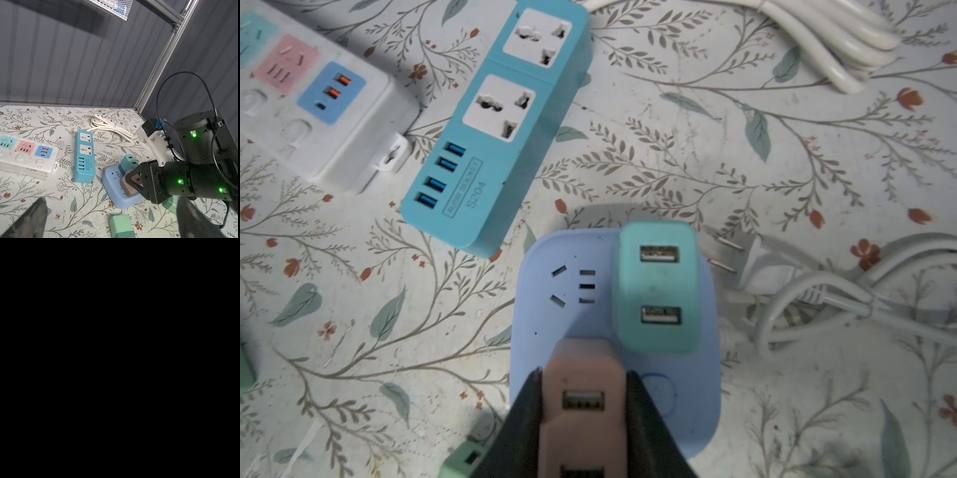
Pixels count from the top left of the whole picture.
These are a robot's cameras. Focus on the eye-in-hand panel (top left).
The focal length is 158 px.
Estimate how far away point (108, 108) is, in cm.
76.6
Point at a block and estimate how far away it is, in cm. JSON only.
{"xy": [119, 199], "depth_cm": 36.8}
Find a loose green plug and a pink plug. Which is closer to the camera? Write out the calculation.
Loose green plug: at (122, 229), depth ≈ 31.5 cm
Pink plug: at (126, 187), depth ≈ 37.9 cm
Compare the depths: 31.5 < 37.9
Closer: loose green plug
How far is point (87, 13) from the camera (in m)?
0.521
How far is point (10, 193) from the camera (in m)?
0.312
